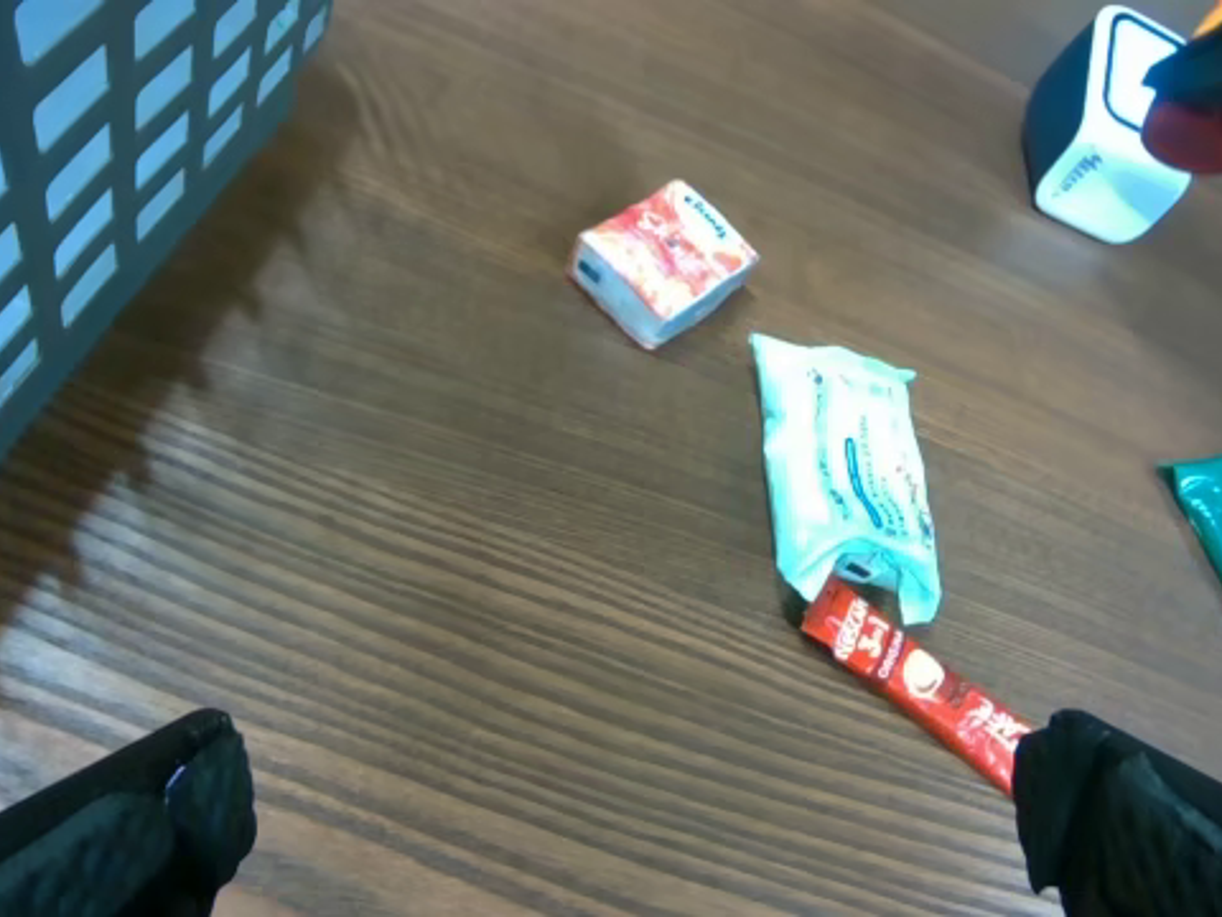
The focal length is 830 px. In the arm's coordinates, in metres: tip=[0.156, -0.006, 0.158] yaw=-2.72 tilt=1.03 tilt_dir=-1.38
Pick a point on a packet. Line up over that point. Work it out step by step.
Packet: at (838, 431)
Where the gripper would land: (419, 863)
Gap right in the picture ~ 0.138 m
Gap up in the picture ~ 0.162 m
Picture right, in the arm's axes = (cos(yaw), sin(yaw)) = (cos(-2.72), sin(-2.72)) = (-0.912, -0.409)
Picture up, in the arm's axes = (-sin(yaw), cos(yaw)) = (0.409, -0.912)
Move = gap right * picture right + gap up * picture up = 0.138 * (-0.912, -0.409) + 0.162 * (0.409, -0.912) = (-0.060, -0.204) m
New position = tip + move = (0.156, -0.006) + (-0.060, -0.204) = (0.096, -0.210) m
Distance to move = sqrt((-0.060)**2 + (-0.204)**2) = 0.213 m
Lined up before the move (within 0.02 m)? 0.213 >= 0.02, so no
